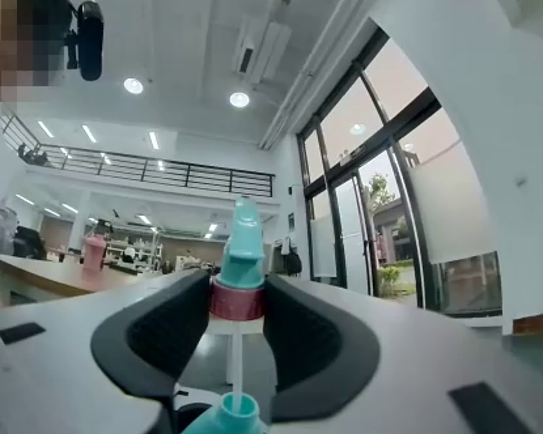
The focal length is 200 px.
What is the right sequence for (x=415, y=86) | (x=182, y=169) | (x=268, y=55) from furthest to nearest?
1. (x=182, y=169)
2. (x=268, y=55)
3. (x=415, y=86)

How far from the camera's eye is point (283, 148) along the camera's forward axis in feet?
16.987

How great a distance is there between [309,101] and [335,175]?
173.2 cm

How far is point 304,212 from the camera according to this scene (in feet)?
15.348

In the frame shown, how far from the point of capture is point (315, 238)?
4.465m

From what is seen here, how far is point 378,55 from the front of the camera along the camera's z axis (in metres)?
2.489

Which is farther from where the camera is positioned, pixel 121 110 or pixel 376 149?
pixel 121 110

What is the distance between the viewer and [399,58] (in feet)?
6.984

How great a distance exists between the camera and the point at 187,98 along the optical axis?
4076 mm

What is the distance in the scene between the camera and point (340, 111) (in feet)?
11.839

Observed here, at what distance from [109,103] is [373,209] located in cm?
661.3

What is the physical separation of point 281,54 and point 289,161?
2528 millimetres

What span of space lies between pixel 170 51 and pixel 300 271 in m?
5.501

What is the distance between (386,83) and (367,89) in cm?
38.1

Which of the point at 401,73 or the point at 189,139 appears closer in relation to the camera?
the point at 401,73

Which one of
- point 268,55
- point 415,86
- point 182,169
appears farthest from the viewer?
point 182,169

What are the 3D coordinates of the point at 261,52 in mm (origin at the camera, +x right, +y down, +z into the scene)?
(-112, -3289, 3139)

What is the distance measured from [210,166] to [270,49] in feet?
10.361

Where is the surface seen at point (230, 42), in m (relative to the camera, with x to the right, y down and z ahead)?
(-0.725, -3.508, 2.964)

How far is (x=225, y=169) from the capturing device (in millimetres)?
5017

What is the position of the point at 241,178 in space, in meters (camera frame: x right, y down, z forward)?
(-0.797, -1.021, 5.142)

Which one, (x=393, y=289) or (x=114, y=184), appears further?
(x=114, y=184)

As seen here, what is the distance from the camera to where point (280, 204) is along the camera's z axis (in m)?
5.213
